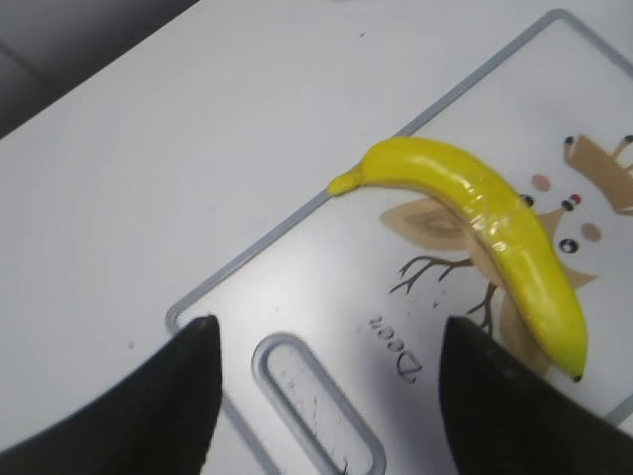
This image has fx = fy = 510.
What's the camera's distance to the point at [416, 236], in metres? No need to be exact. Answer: around 0.32 metres
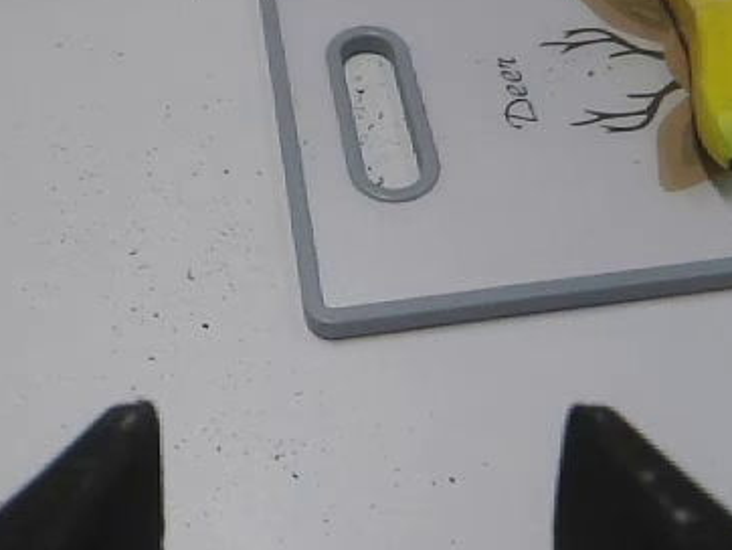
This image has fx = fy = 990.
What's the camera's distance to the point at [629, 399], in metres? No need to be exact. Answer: around 0.36 metres
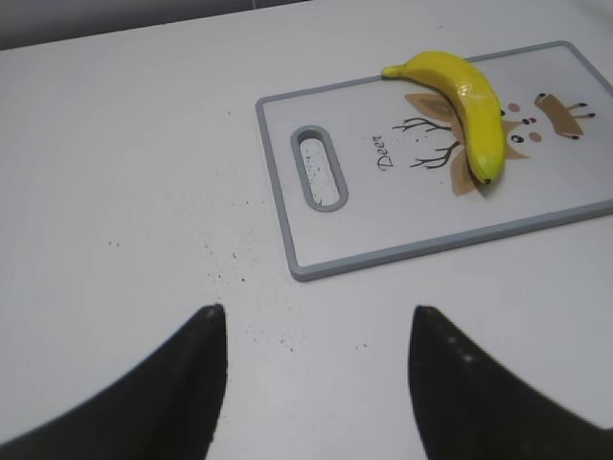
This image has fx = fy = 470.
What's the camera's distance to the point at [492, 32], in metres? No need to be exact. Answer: around 0.54 metres
